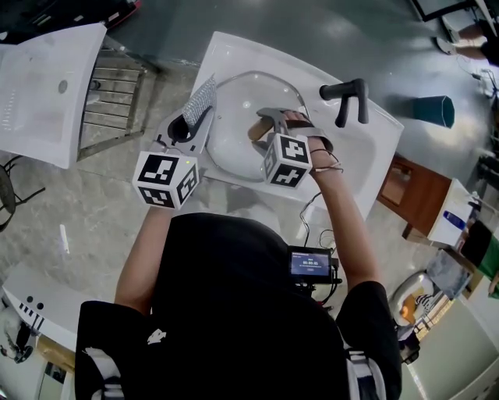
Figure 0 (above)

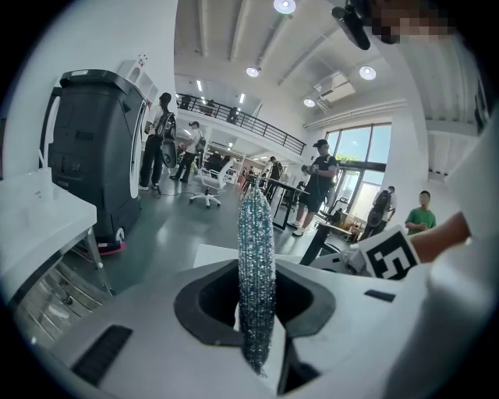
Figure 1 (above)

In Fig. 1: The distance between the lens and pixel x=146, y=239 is 75cm.
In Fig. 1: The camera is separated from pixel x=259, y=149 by 557cm.
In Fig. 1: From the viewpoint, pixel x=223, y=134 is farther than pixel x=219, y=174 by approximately 324cm.
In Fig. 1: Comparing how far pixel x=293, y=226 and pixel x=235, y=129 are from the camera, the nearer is pixel x=293, y=226.
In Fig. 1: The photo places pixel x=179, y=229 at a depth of 106cm.
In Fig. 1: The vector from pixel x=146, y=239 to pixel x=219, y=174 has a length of 129cm.
